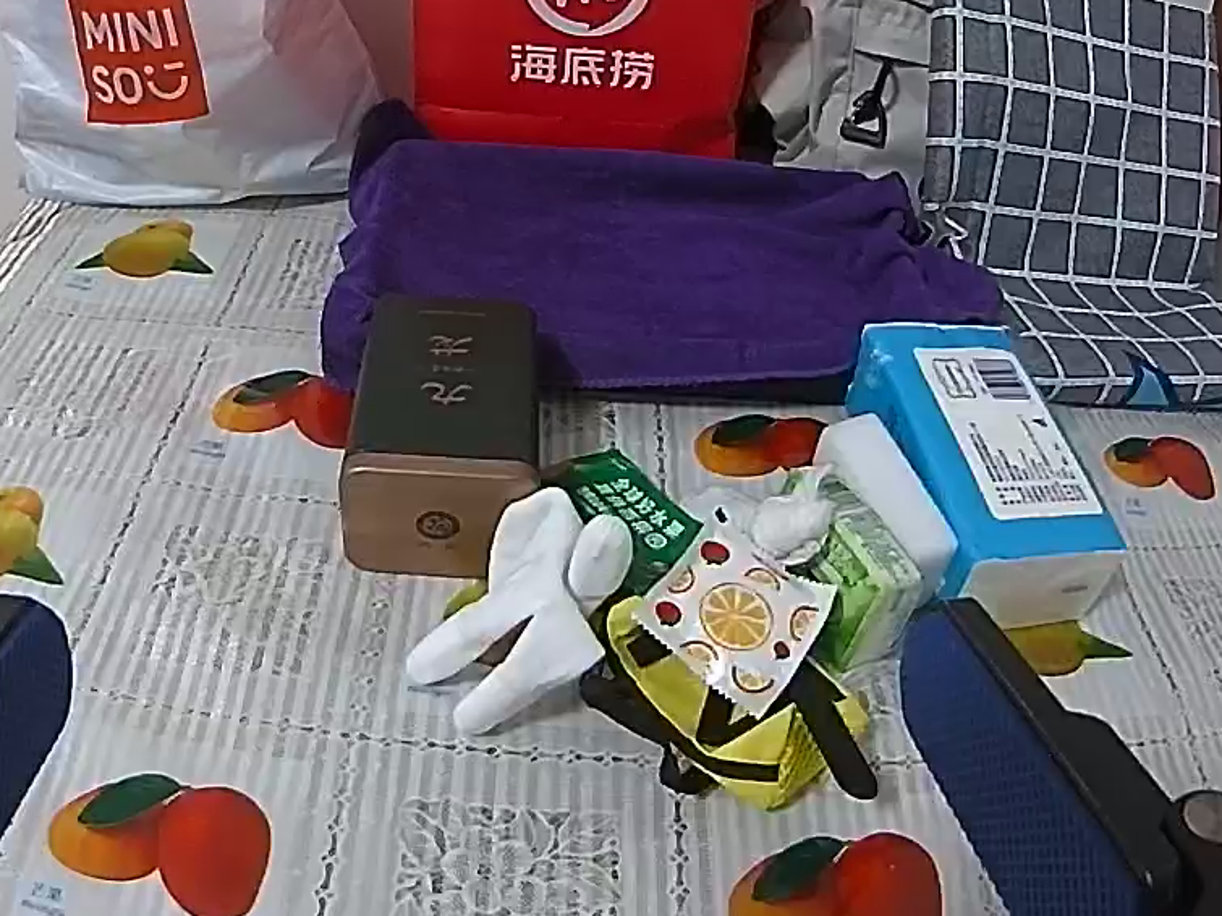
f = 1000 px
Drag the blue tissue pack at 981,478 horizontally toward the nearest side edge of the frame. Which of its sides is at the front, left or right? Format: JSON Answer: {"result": "right"}
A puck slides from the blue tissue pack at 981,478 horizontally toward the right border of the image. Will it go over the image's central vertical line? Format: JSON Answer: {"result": "no"}
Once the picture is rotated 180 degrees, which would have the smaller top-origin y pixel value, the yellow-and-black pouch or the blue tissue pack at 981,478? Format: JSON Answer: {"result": "the yellow-and-black pouch"}
